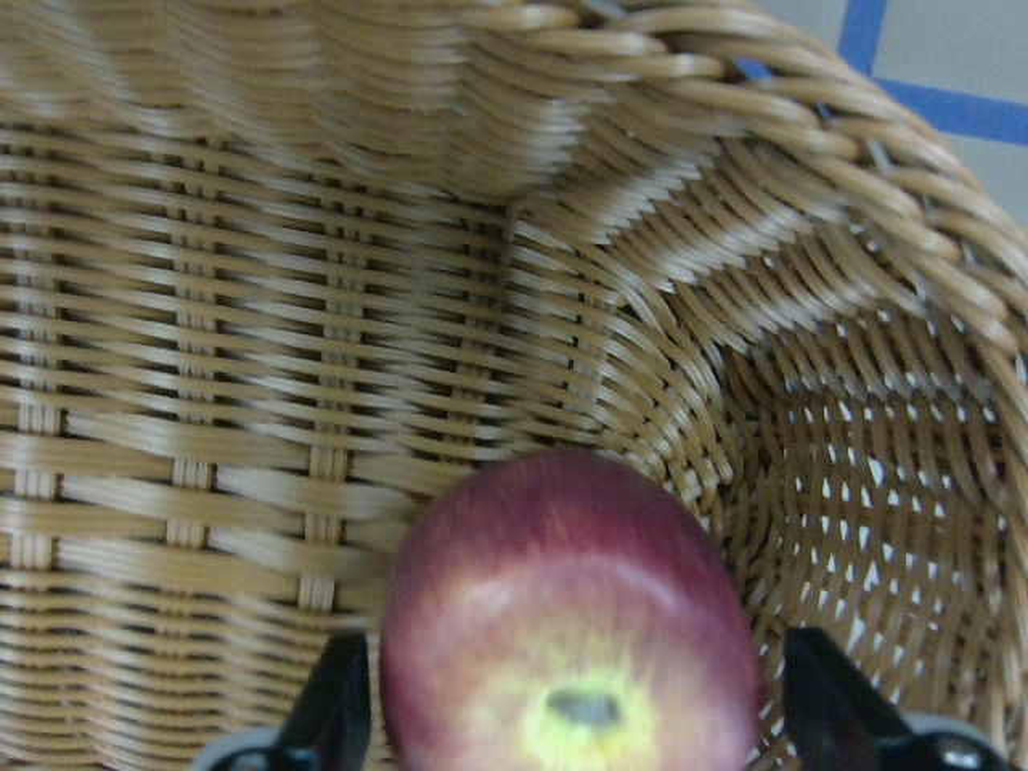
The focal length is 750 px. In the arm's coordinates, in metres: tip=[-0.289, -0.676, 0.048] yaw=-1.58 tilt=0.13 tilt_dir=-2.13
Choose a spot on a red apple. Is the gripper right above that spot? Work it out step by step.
Red apple: pixel (566, 630)
Going straight down, the gripper lands at: (572, 654)
Offset right in the picture ≈ -0.005 m
Offset up in the picture ≈ 0.018 m
Picture right, in the arm's axes = (cos(yaw), sin(yaw)) = (cos(-1.58), sin(-1.58)) = (-0.009, -1.000)
Picture up, in the arm's axes = (-sin(yaw), cos(yaw)) = (1.000, -0.009)
Move = offset right · picture right + offset up · picture up = -0.005 · (-0.009, -1.000) + 0.018 · (1.000, -0.009) = (0.018, 0.005) m
Target = tip + move = (-0.289, -0.676) + (0.018, 0.005) = (-0.271, -0.671) m
Distance to move = √(0.018² + 0.005²) = 0.019 m
Lined up (within 0.02 m)? 0.019 < 0.02, so yes
